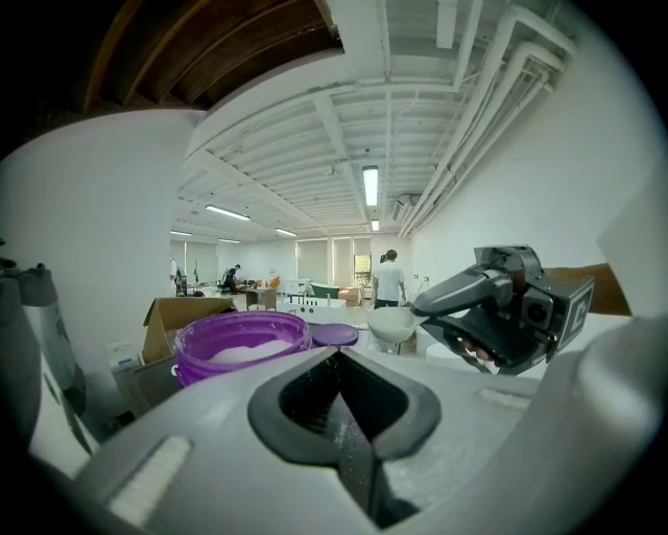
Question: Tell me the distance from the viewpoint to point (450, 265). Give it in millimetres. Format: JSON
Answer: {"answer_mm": 2394}

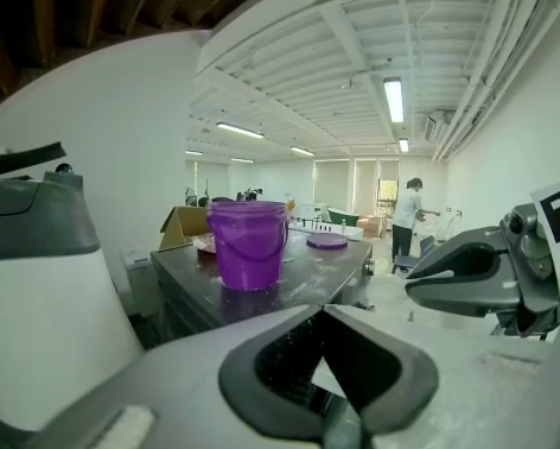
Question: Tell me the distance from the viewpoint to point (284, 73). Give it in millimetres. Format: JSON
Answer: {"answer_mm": 1935}

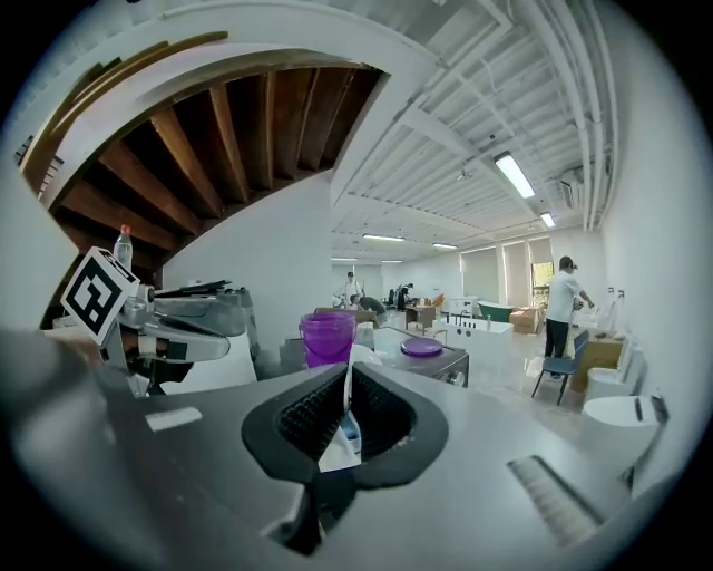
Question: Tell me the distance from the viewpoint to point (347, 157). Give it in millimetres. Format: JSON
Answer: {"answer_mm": 1451}

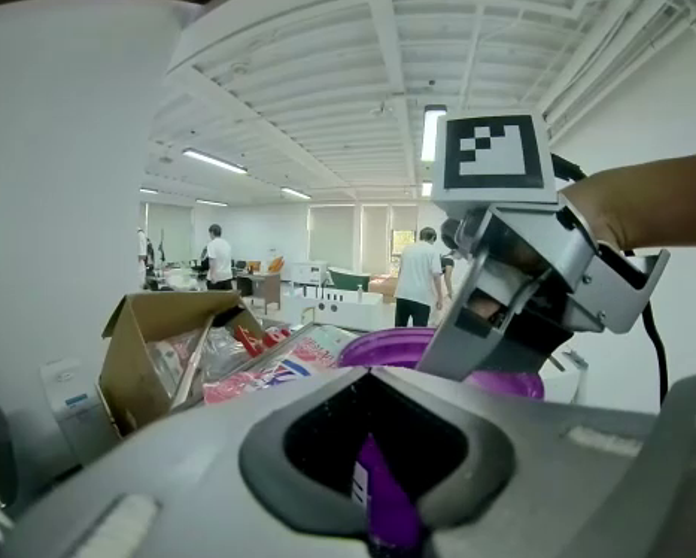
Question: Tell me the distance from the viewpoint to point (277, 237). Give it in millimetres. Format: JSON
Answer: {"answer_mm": 4709}

